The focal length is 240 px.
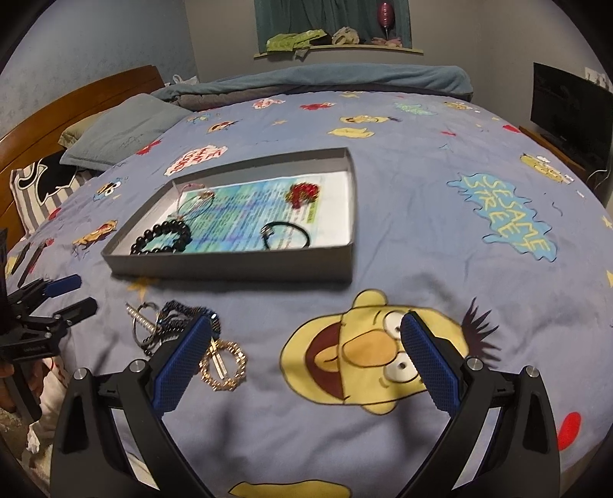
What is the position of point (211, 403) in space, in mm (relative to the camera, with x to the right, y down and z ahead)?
(-66, 109, 135)

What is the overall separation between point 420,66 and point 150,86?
1.818 m

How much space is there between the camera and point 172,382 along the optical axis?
0.217 ft

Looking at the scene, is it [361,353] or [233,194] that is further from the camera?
[233,194]

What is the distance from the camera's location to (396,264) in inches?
6.69

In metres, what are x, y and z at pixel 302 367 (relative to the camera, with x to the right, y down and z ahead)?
(-0.001, 0.075, 0.141)

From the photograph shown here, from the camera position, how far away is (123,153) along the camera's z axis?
0.654 m

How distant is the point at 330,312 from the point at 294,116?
0.657 m

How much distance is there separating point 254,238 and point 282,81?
44.79 inches

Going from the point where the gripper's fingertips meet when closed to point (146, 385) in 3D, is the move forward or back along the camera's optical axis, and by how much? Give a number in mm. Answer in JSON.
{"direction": "back", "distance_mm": 73}

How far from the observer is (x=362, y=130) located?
446 mm

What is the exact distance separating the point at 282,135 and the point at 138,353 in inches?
19.85

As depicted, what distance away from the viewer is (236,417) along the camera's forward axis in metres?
0.127

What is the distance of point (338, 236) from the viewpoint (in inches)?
8.12

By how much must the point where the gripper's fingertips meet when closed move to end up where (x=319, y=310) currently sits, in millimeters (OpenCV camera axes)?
(10, 6, 34)

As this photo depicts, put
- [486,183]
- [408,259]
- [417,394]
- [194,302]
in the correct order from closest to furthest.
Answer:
[417,394], [408,259], [194,302], [486,183]

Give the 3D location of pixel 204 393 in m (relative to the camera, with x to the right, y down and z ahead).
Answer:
(-0.073, 0.106, 0.141)

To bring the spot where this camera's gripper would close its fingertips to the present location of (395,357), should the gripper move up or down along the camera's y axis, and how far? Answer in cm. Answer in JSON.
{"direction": "down", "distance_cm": 3.1}

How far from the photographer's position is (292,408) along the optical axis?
0.127 meters

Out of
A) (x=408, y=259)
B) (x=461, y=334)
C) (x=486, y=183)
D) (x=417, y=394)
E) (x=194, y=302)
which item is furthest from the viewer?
(x=486, y=183)

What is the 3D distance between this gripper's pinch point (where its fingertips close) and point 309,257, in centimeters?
4.3

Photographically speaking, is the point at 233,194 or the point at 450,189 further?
the point at 233,194

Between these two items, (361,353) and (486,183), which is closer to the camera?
(361,353)

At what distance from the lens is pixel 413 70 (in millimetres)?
819

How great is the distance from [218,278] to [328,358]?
0.372 feet

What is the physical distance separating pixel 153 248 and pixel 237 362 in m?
0.194

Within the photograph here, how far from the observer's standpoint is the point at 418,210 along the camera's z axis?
0.743 ft
